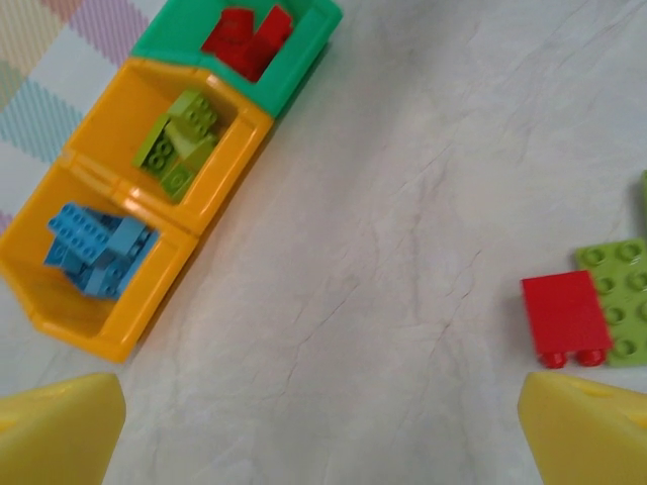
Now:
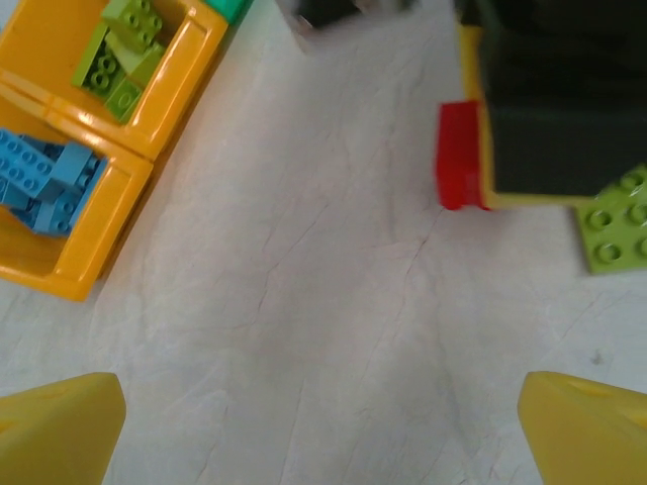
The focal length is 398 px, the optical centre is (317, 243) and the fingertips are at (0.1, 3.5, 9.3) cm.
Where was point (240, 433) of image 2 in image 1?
out of view
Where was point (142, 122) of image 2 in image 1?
[192, 202]
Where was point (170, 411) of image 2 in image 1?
[195, 480]
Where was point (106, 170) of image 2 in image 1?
[157, 242]
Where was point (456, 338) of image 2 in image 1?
[479, 422]
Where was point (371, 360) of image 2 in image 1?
[395, 438]
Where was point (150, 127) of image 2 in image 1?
[198, 207]
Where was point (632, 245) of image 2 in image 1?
[643, 342]
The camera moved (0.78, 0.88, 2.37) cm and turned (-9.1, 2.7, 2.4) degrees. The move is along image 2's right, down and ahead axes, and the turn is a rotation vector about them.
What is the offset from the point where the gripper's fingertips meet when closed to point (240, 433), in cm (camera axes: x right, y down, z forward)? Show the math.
In image 1: out of view, so can't triangulate
Estimated depth ~ 24.8 cm
Right of the camera ~ -4.9 cm
Down from the camera ~ 12.0 cm
Offset = (right, down, depth) - fingertips = (-4.9, 12.0, 24.8) - (0.1, 3.5, 9.3) = (-5.0, 8.5, 15.5) cm
Is that point where the fingertips would close? no
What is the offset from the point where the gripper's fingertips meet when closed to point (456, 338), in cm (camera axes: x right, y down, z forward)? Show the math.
In image 1: (479, 422)
Lens distortion: small
Corrected for the turn = (479, 422) rotated by (9.1, -2.7, -2.4) degrees = (455, 342)
Disparity in y = 342 - 338 = 4 px, too small to triangulate
Estimated depth ~ 20.9 cm
Right of the camera = (x - centre x) * depth / focal length = (456 - 317) * 20.9 / 398 = 7.3 cm
Down from the camera = (y - centre y) * depth / focal length = (338 - 243) * 20.9 / 398 = 5.0 cm
Offset = (right, down, depth) - fingertips = (7.3, 5.0, 20.9) - (0.1, 3.5, 9.3) = (7.2, 1.5, 11.6) cm
Is that point where the fingertips would close? no
